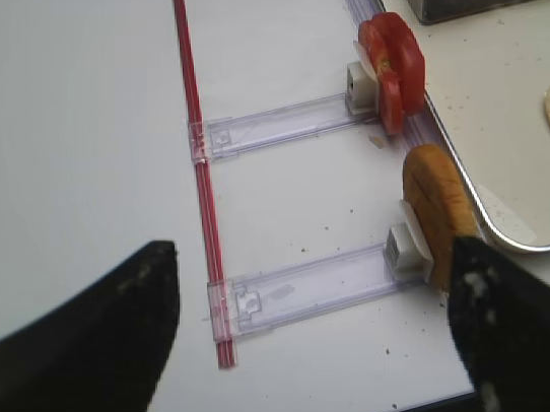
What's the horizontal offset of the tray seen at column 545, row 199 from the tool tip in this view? right 16.7 centimeters
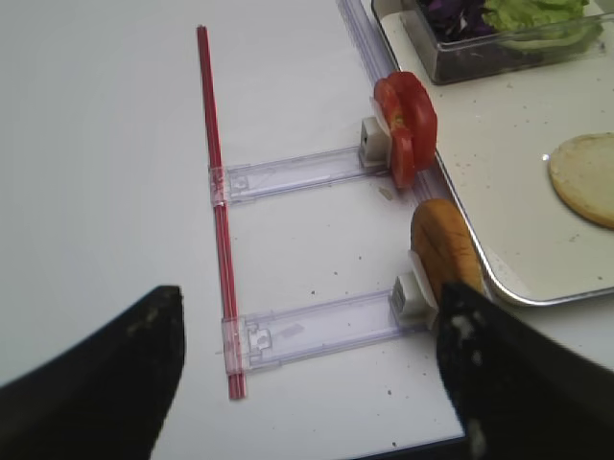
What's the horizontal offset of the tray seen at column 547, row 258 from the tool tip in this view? right 17.8 centimeters
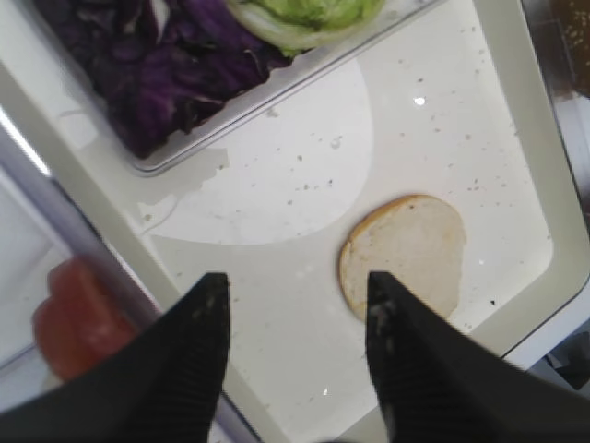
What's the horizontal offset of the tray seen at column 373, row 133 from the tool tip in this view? right 4.5 centimeters
